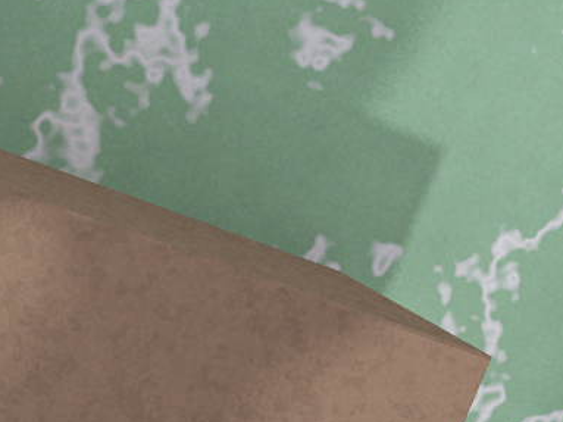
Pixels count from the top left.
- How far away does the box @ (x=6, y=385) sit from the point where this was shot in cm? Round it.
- Approximately 20 cm.
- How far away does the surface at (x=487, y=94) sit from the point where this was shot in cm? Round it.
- Approximately 33 cm.
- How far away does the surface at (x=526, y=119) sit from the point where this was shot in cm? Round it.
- Approximately 33 cm.
